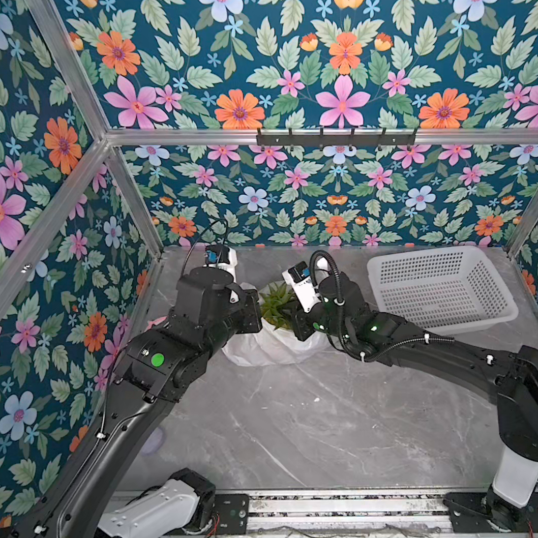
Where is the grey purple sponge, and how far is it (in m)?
(154, 442), 0.829 m
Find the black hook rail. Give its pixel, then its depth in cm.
(384, 139), 93.1 cm
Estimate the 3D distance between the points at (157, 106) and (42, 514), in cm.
84.9
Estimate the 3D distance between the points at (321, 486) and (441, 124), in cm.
90.3
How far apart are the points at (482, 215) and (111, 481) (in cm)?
114.7
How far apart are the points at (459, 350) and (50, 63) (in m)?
0.985
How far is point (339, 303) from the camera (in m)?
0.610
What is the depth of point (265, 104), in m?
0.895
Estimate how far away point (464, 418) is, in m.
0.880
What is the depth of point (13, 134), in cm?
69.6
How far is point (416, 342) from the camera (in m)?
0.577
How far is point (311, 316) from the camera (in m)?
0.714
